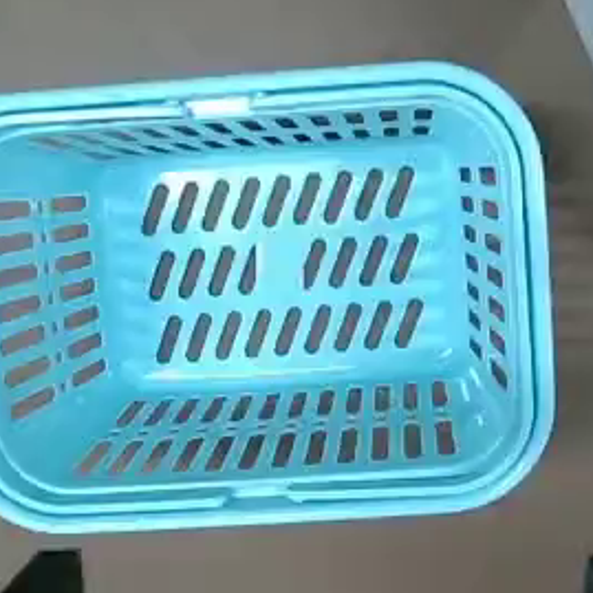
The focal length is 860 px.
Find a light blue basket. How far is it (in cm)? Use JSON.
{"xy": [245, 298], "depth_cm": 61.9}
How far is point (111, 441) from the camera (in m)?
0.535
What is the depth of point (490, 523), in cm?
64.0
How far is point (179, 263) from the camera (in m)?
0.617
